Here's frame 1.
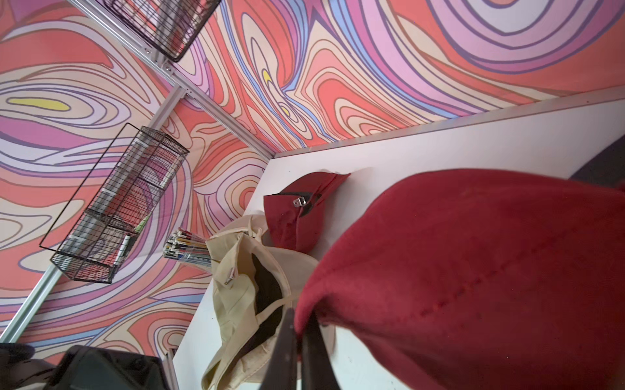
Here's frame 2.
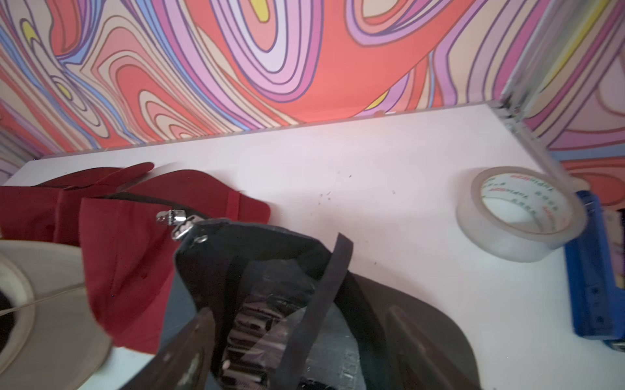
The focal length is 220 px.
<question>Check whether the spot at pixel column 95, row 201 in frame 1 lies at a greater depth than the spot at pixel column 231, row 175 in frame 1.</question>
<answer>No.</answer>
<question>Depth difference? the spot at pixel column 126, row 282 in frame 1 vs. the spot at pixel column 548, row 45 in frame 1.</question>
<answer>14.9 in.</answer>
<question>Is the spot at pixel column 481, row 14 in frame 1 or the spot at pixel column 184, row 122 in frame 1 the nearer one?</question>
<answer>The spot at pixel column 481, row 14 in frame 1.</answer>
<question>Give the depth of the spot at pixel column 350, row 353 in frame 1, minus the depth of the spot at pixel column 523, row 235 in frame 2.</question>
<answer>4.0 in.</answer>
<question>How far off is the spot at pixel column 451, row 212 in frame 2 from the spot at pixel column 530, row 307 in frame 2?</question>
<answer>4.6 in.</answer>
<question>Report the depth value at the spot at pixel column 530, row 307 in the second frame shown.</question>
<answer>8.8 in.</answer>
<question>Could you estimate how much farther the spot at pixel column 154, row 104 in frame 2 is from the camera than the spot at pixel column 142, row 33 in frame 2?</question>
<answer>3.9 in.</answer>
